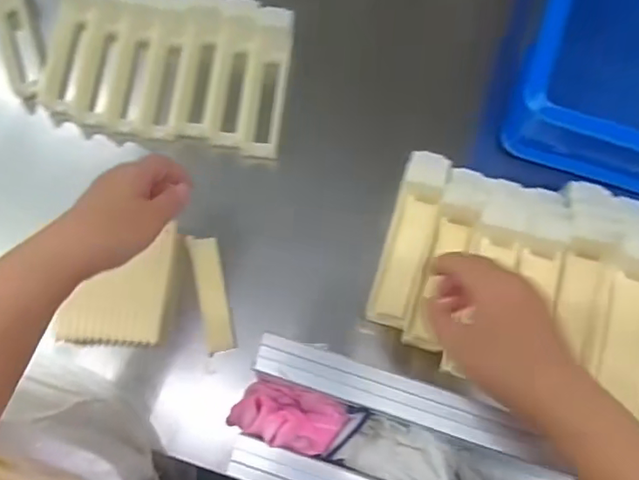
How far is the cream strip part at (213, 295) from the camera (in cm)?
53.5
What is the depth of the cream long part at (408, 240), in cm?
50.6
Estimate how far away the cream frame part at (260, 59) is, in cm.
57.1
